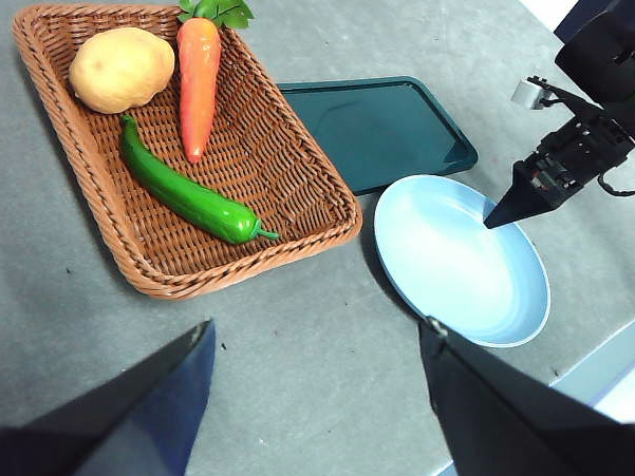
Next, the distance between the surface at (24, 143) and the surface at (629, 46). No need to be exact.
~479 millimeters
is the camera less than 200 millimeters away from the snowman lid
I don't see the snowman lid anywhere in the frame.
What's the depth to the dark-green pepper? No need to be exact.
~373 millimeters
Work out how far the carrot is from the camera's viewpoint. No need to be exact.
~425 millimeters
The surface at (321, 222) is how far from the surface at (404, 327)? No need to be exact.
~121 millimeters
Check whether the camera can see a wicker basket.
yep
